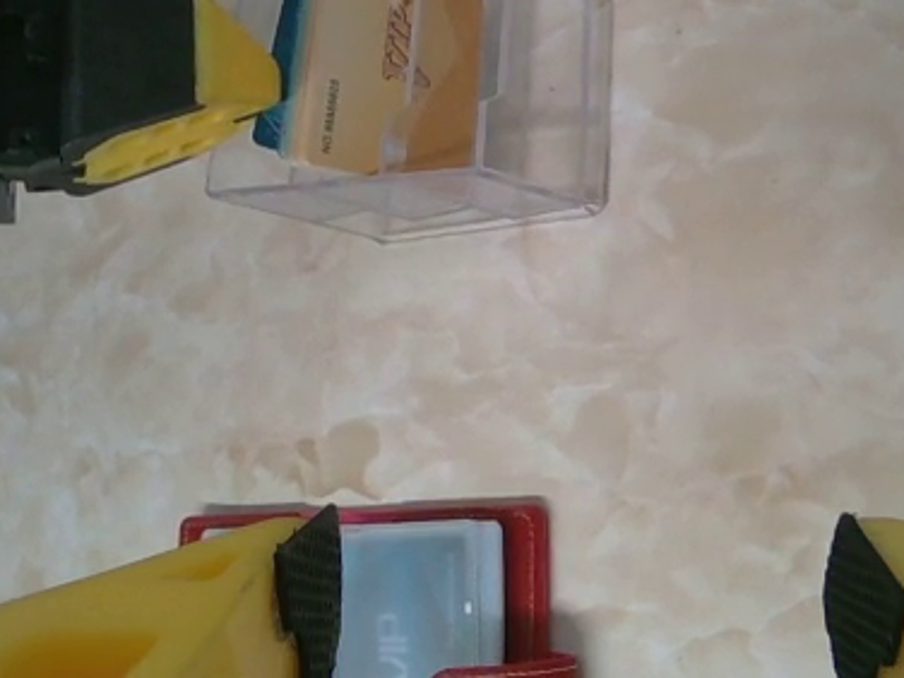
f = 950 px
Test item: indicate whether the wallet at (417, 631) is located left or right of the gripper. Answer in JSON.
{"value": "left"}
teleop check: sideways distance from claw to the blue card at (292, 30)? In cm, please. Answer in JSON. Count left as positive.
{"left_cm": 9.2}
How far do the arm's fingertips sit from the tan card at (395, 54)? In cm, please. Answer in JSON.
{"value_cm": 24.4}
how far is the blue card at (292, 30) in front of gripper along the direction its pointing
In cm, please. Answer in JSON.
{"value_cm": 23.6}
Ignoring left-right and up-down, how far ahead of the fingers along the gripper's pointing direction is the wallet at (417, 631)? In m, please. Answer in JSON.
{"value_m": 0.135}
